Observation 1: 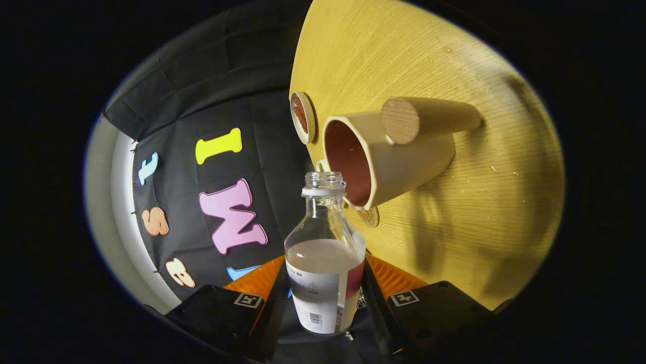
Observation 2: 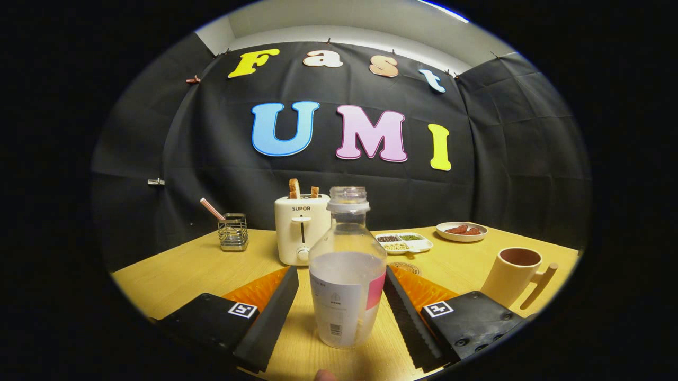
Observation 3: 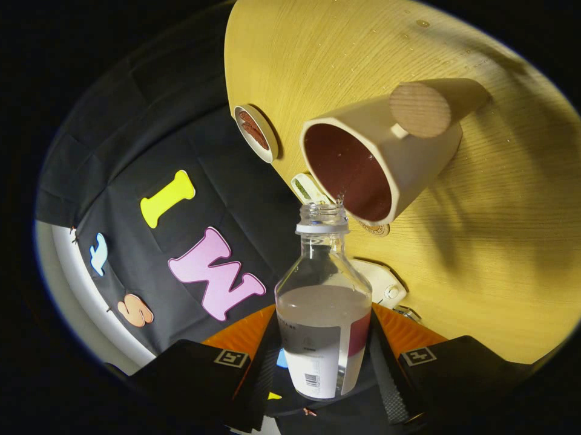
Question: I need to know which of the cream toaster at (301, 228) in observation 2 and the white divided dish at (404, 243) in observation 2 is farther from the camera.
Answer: white divided dish

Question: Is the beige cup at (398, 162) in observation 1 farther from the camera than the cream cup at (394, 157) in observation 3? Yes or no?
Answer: yes

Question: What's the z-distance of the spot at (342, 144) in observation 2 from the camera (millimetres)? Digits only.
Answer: 694

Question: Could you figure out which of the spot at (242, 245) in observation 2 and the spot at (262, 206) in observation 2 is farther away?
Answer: spot at (262, 206) in observation 2

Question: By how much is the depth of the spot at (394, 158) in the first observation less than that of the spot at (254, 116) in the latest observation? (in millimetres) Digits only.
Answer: 317

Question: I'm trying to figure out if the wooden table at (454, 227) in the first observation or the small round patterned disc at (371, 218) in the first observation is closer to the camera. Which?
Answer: wooden table

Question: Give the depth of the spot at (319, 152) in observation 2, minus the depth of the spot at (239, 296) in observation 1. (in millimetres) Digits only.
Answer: 613

